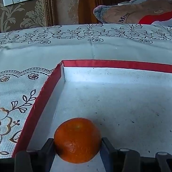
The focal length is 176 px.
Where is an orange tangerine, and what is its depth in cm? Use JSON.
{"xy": [78, 140], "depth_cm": 13.5}
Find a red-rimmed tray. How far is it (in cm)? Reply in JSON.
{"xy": [149, 66], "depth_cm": 22.6}
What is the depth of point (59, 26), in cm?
47.1
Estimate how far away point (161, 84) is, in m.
0.233
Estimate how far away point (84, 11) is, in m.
1.012
